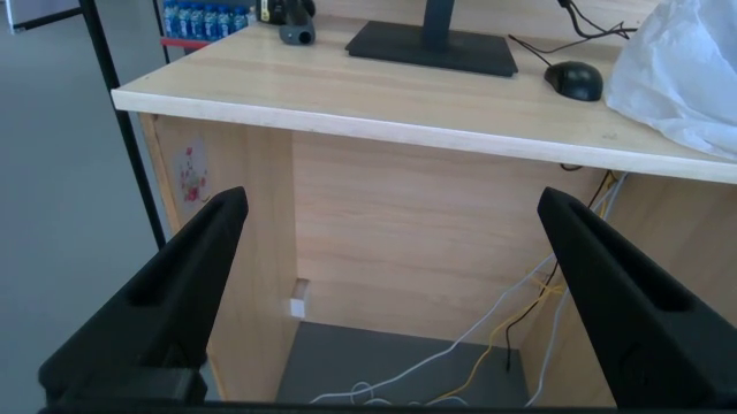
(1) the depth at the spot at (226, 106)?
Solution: approx. 33.6 cm
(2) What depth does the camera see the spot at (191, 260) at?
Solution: approx. 9.3 cm
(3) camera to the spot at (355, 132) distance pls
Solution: approx. 33.3 cm
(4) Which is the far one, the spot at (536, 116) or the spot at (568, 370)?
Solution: the spot at (568, 370)
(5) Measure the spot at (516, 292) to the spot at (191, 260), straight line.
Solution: approx. 110.2 cm
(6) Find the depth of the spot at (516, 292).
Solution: approx. 106.3 cm
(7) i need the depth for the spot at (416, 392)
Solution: approx. 110.7 cm
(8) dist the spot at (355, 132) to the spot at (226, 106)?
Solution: approx. 11.8 cm
